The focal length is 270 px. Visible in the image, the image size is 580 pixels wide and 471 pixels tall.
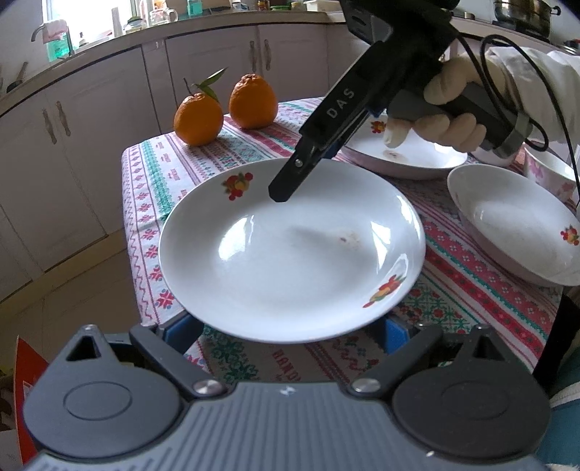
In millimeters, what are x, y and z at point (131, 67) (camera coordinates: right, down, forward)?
(-543, -611, 671)

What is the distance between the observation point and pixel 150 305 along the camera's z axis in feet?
0.564

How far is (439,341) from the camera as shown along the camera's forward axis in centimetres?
8.1

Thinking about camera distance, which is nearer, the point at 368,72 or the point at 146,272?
the point at 368,72

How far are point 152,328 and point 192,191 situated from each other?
137 millimetres

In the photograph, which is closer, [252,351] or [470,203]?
[252,351]

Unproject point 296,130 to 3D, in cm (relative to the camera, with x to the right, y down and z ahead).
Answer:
(1.4, -17.8, 40.1)

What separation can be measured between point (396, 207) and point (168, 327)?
16.2 centimetres

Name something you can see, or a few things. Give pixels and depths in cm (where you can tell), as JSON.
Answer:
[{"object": "patterned tablecloth", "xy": [152, 188], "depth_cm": 29.1}, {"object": "white deep plate", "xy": [290, 253], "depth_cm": 18.7}, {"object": "pink-flowered bowl", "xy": [547, 174]}, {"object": "white bowl", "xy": [508, 225], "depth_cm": 20.7}]

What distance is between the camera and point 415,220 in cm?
16.0

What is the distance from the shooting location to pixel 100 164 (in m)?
0.800

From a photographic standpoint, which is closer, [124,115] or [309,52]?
[124,115]

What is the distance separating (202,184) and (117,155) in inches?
34.69

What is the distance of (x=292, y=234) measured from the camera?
200 mm

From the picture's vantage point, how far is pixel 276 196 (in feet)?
0.602

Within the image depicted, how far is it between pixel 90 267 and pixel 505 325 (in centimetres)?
132.0

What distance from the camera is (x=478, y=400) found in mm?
45

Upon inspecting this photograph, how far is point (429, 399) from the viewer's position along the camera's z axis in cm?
5.0
